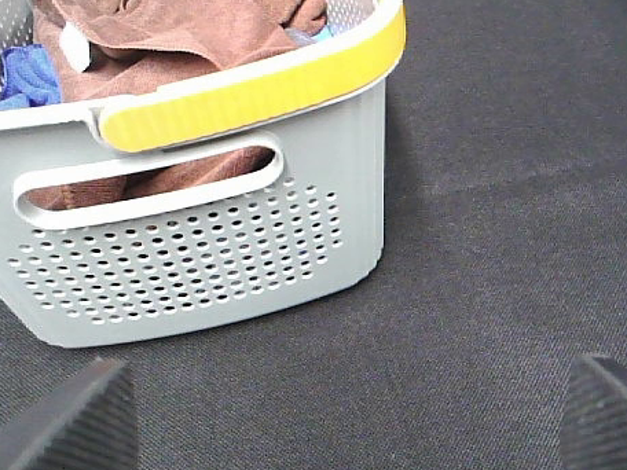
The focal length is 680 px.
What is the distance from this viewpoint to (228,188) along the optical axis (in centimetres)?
33.0

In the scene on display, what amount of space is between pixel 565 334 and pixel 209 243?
218 mm

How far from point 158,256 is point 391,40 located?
0.538 ft

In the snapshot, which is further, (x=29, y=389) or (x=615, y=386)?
(x=29, y=389)

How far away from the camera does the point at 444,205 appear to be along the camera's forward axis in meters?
0.480

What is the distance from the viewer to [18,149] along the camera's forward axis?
29.2 centimetres

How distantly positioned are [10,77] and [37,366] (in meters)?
0.209

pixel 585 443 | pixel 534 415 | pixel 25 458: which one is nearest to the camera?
pixel 25 458

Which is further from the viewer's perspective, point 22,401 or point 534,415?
point 22,401

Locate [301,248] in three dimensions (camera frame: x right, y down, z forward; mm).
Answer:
(-7, 7, 387)

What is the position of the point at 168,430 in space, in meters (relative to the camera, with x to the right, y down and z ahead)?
(-0.082, 0.111, 0.393)

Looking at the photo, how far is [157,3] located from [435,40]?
242 millimetres

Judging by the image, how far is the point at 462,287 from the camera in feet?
1.420

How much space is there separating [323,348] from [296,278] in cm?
4.8

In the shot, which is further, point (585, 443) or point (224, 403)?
point (224, 403)

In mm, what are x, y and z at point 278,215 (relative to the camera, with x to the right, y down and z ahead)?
(-18, -11, 360)

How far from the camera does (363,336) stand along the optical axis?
0.418 meters

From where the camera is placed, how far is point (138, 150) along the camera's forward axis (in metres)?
0.289

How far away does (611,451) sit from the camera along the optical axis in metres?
0.101

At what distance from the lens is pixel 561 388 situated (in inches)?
15.06

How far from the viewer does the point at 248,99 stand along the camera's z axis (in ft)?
0.935

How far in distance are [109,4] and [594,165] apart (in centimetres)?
40.9

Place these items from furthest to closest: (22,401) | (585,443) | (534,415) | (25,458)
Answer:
1. (22,401)
2. (534,415)
3. (585,443)
4. (25,458)
